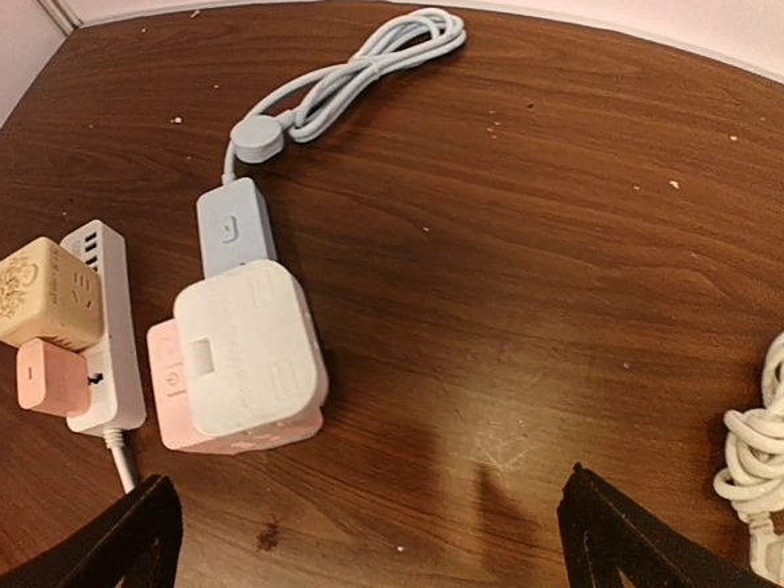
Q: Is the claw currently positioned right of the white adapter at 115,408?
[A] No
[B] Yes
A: [B] Yes
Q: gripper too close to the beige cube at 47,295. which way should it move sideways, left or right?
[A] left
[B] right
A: [B] right
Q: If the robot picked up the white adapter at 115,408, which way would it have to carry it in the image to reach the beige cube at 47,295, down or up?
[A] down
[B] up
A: [B] up
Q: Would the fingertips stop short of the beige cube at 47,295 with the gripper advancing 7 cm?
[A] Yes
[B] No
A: [A] Yes
